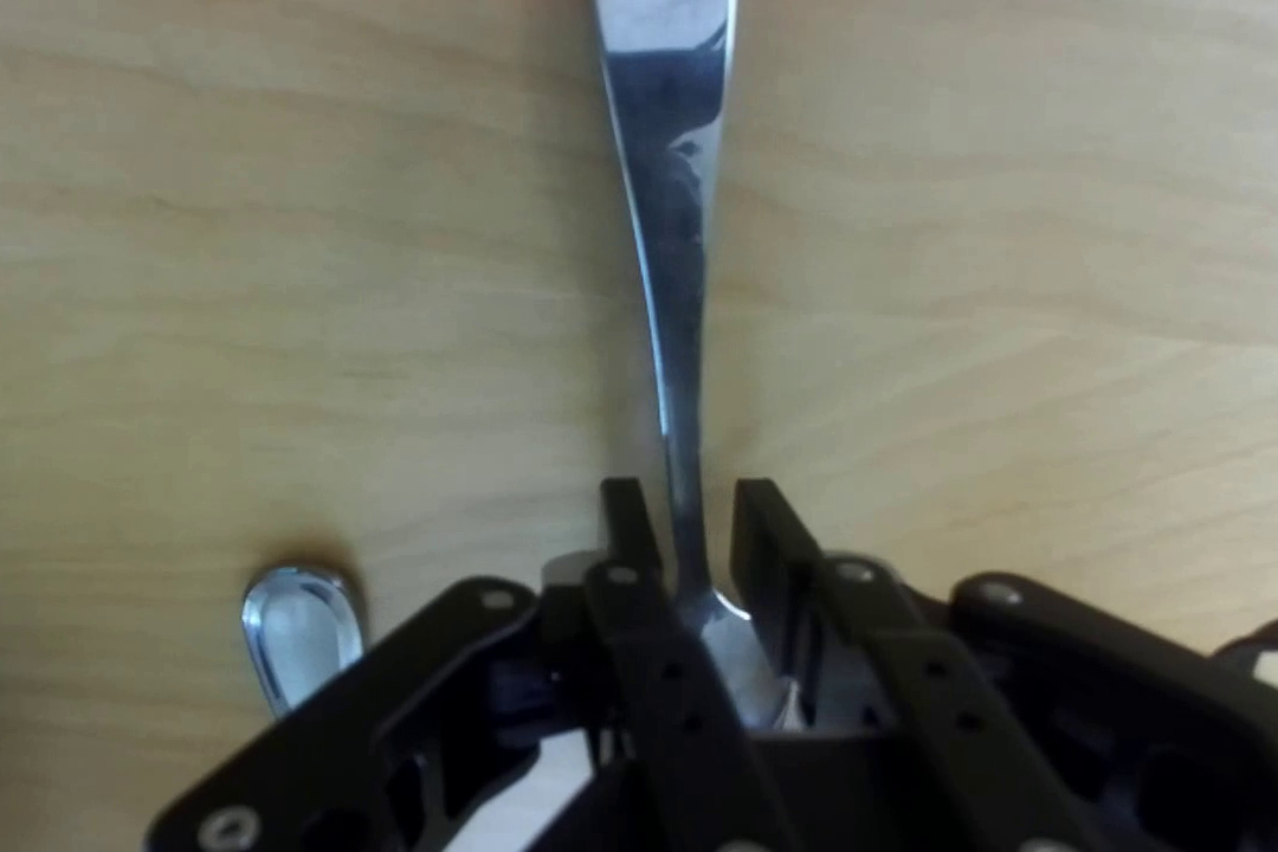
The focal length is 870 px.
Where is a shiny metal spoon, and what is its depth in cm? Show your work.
Position in the image: (303, 634)
Edge pixels: (250, 651), (358, 615)
Size in pixels = sqrt((358 - 250)^2 + (651 - 615)^2) = 114 px
Actual size ≈ 2.5 cm
Distance = focal length * actual size / size in pixels = 870 * 2.5 / 114 = 19.1 cm
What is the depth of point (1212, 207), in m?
0.162
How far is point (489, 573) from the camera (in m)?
0.191
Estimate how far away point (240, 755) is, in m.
0.091
